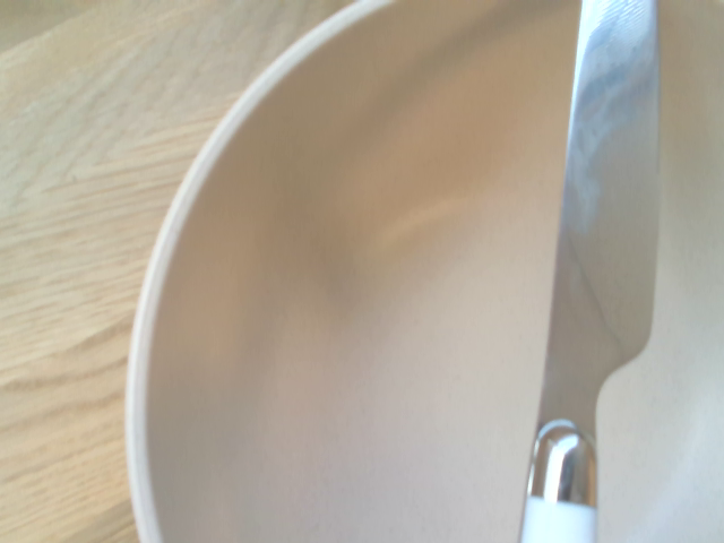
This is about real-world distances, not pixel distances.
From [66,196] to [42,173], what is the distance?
0.010 metres

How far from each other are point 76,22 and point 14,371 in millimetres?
113

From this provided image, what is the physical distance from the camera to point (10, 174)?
21.2 cm

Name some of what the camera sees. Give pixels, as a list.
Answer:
- blade (604,214)

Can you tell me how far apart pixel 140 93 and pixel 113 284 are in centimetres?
6.2

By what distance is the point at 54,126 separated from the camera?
217 mm

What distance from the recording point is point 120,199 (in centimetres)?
21.4

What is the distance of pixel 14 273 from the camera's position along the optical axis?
0.676 feet

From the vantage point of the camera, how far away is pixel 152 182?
0.708 ft

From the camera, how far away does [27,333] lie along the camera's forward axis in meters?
0.203

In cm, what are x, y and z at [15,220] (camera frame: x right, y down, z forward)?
(-10.5, -1.4, 20.9)

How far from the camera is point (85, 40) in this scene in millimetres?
224

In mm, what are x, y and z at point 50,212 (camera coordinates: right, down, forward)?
(-95, -16, 211)

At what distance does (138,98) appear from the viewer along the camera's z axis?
22.1 cm

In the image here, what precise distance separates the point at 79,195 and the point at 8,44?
0.056 metres
